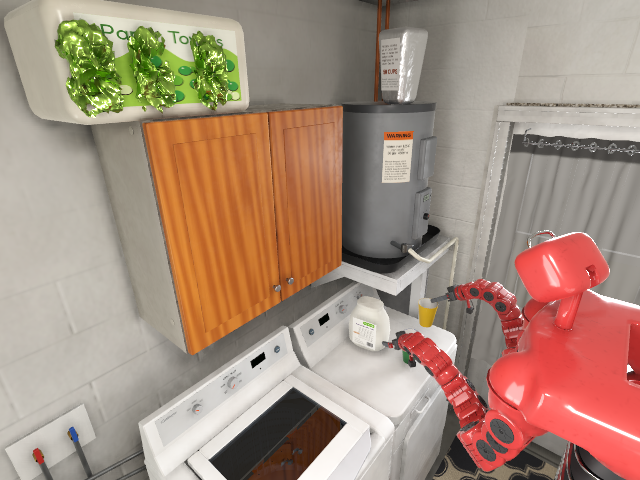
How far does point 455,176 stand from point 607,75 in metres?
0.767

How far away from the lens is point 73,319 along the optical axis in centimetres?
117.6

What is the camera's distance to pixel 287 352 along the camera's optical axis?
1.644 meters

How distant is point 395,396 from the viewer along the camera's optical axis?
60.65 inches

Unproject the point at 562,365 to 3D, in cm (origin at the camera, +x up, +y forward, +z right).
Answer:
(-26.8, 76.9, 51.7)

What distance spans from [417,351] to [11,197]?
4.298 ft

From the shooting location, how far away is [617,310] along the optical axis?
37.49 inches

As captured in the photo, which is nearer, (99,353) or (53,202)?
(53,202)

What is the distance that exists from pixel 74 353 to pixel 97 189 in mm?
556

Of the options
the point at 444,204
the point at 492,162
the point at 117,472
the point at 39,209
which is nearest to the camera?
the point at 39,209

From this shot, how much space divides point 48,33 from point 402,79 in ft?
4.074

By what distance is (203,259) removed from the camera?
1.084m

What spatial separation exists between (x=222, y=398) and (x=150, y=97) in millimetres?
1092

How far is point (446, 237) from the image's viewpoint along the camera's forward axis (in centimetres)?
218.8

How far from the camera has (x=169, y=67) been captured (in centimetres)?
88.3

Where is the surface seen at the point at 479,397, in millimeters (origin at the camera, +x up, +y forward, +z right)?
(-510, 1167, 517)

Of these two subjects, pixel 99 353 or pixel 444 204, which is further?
pixel 444 204

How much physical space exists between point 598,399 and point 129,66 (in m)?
1.199

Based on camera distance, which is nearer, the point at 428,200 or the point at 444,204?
the point at 428,200

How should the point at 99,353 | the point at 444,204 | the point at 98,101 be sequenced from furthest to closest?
1. the point at 444,204
2. the point at 99,353
3. the point at 98,101

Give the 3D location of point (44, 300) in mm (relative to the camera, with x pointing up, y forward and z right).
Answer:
(-185, 1099, -841)

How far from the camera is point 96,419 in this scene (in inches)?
51.97

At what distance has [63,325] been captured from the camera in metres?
1.158
